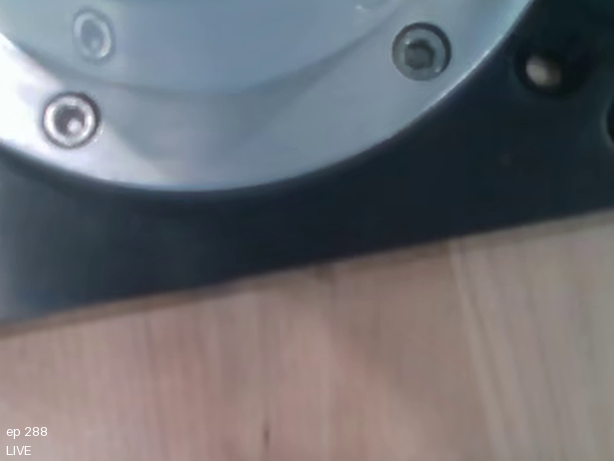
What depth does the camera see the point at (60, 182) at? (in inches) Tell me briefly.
Around 6.3 in.

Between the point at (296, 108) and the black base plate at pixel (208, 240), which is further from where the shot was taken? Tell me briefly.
The farther one is the black base plate at pixel (208, 240).

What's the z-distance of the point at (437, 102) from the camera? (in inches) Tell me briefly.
That's 6.3 in.

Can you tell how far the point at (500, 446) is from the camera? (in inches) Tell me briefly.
Estimated at 6.7 in.

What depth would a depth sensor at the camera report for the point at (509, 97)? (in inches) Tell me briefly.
That's 6.4 in.

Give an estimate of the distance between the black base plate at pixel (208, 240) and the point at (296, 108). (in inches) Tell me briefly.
Best guess: 1.3 in.

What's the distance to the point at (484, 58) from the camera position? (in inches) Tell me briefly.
Looks like 6.3 in.

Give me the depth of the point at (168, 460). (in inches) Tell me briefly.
6.6 in, roughly.

